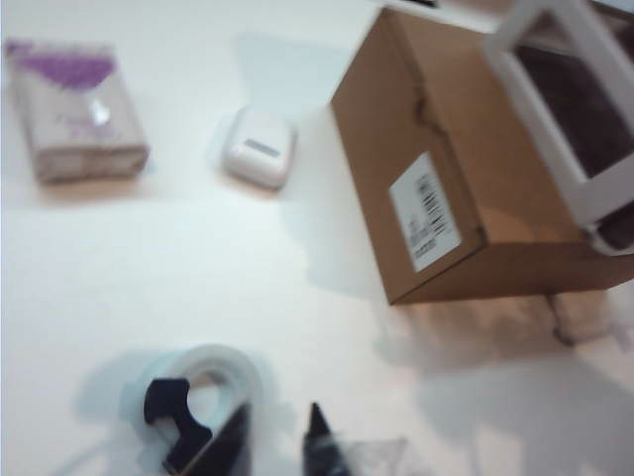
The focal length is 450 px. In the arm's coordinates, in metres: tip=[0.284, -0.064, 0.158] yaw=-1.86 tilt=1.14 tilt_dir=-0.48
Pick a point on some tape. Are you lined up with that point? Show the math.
Tape: at (203, 392)
Spot straight below the gripper: below the picture
Error right in the picture ≈ 0.002 m
Error up in the picture ≈ 0.040 m
Picture right, in the arm's axes = (cos(yaw), sin(yaw)) = (cos(-1.86), sin(-1.86)) = (-0.285, -0.958)
Picture up, in the arm's axes = (-sin(yaw), cos(yaw)) = (0.958, -0.285)
Move = error right × picture right + error up × picture up = 0.002 × (-0.285, -0.958) + 0.040 × (0.958, -0.285) = (0.038, -0.013) m
Target = tip + move = (0.284, -0.064) + (0.038, -0.013) = (0.322, -0.077) m
Distance to move = √(0.038² + (-0.013)²) = 0.040 m
Lined up (within 0.02 m)? 0.040 ≥ 0.02, so no
